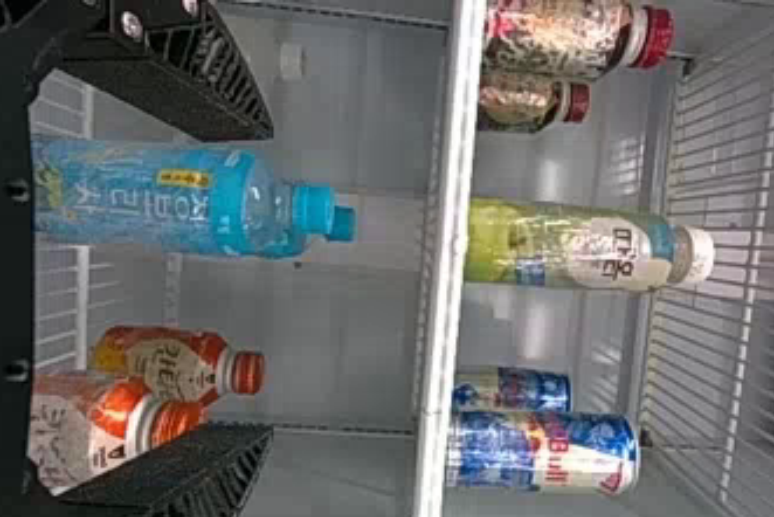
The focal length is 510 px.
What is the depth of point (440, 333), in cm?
26.6
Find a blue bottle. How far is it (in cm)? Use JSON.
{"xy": [176, 200], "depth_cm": 28.3}
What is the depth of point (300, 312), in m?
0.602
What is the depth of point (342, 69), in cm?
57.4
